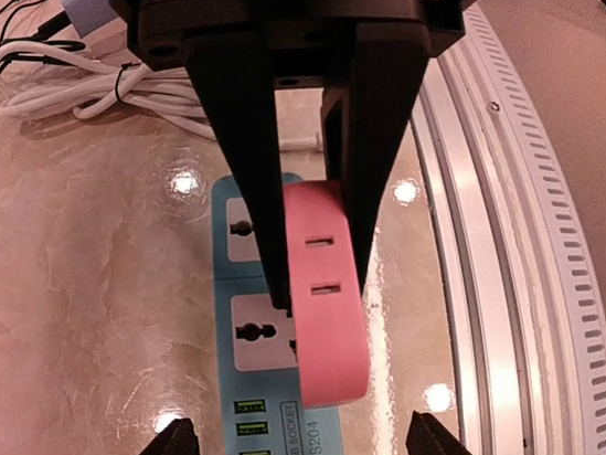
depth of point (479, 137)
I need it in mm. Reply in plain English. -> The distance from the camera to point (479, 137) is 269mm.
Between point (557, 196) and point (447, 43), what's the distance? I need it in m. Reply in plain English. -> Straight-line distance, point (557, 196) to point (447, 43): 0.208m.
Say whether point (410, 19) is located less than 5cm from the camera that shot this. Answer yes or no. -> no
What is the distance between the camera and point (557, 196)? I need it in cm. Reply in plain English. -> The estimated depth of point (557, 196) from the camera is 25.3cm.
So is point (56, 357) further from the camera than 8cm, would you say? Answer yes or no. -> yes
